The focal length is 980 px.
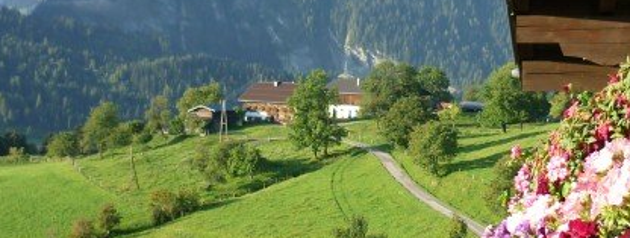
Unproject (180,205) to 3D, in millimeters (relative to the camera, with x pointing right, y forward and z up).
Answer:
(-10197, 74955, -6586)

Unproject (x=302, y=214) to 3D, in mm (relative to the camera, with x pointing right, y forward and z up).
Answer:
(-883, 67774, -6611)

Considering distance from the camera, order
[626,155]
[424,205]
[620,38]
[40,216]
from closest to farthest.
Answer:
[626,155]
[620,38]
[424,205]
[40,216]

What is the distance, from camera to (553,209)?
297 cm

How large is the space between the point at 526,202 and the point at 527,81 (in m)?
4.13

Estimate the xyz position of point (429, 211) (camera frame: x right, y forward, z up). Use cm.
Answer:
(741, 6312, -599)

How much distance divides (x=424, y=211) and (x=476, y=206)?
4.03 m

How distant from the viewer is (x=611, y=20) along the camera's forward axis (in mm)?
6630

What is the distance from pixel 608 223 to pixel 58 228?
2917 inches

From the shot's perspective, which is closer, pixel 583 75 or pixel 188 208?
pixel 583 75

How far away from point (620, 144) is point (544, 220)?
1.11 ft

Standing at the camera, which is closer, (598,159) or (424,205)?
(598,159)

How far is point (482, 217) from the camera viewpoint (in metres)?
63.8

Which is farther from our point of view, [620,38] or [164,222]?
[164,222]

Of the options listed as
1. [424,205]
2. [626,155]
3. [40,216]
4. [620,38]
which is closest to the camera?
[626,155]

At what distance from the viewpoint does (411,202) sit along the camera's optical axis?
66130 mm

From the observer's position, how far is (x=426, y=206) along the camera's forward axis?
2538 inches

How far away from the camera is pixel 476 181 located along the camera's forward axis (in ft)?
223

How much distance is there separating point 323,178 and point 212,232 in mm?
12798

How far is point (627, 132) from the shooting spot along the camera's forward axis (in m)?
3.83

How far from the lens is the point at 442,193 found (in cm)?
6823

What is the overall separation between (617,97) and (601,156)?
1037 mm

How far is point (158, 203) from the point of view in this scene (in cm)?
7396
